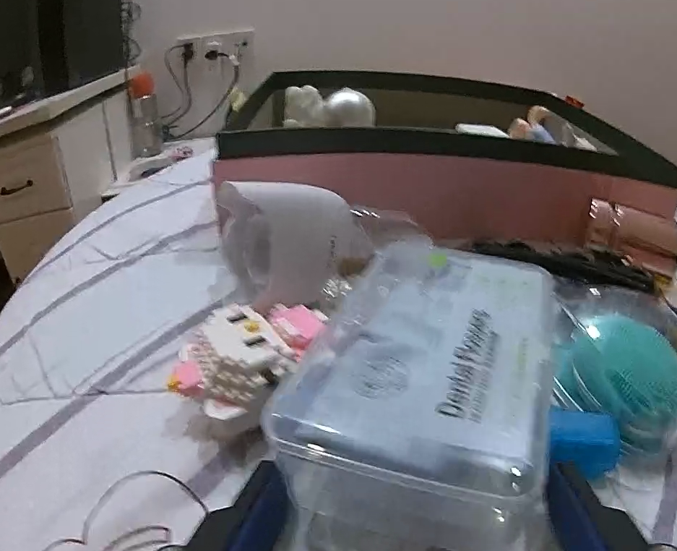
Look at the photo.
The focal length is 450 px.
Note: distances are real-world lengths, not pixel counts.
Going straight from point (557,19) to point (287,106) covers 1254 mm.
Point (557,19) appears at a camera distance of 1112 mm.
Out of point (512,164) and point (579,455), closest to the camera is point (579,455).
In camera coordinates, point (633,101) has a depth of 1230 mm.
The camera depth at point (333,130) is 205 mm.
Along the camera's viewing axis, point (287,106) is 327 mm out.
